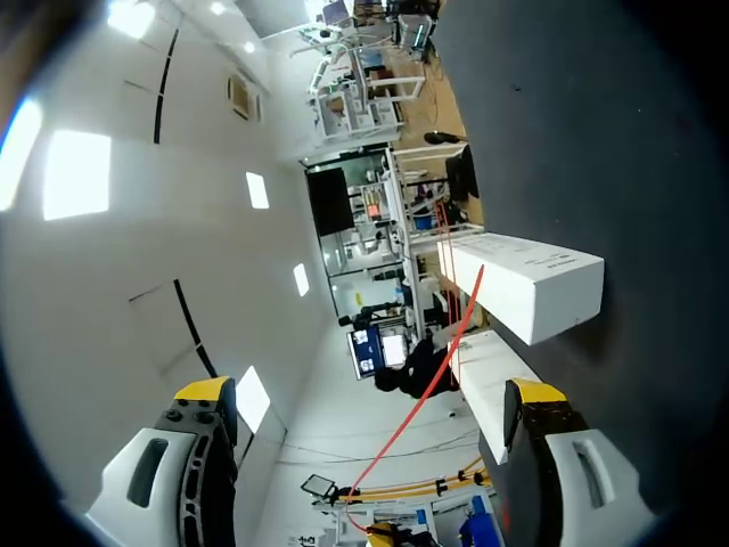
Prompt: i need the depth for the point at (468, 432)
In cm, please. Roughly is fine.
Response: 215 cm from the camera.

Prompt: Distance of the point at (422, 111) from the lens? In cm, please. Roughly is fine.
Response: Close to 256 cm.

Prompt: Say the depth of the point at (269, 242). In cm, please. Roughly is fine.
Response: I'd estimate 360 cm.

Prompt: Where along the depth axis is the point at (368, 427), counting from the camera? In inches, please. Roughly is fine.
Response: About 103 in.

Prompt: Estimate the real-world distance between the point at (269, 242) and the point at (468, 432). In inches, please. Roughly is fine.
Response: It comes to 152 in.

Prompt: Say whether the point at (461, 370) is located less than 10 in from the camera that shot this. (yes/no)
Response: no

